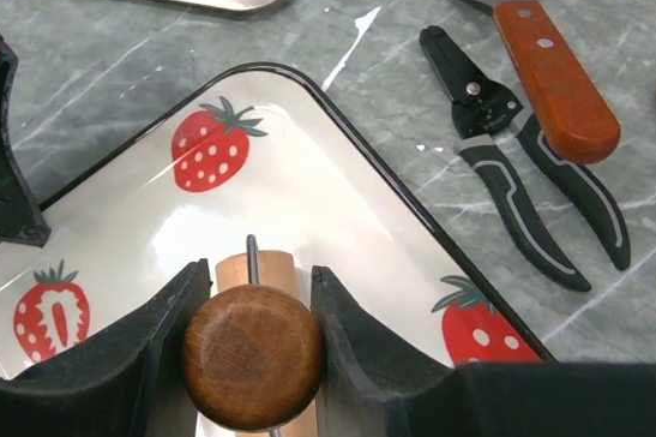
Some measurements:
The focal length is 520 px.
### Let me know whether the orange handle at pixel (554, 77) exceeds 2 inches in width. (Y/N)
N

